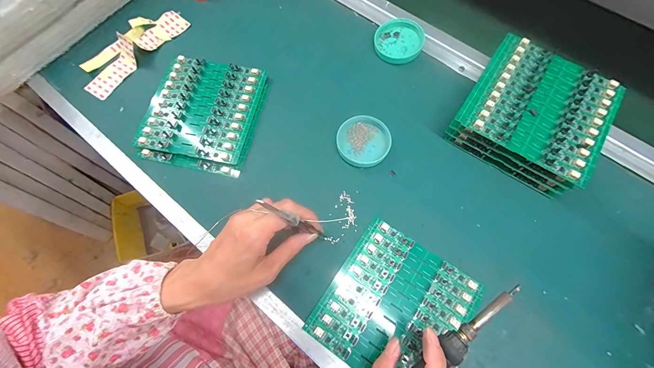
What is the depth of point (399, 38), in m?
0.393
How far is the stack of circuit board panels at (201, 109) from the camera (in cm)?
37.0
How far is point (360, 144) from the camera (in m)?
0.341
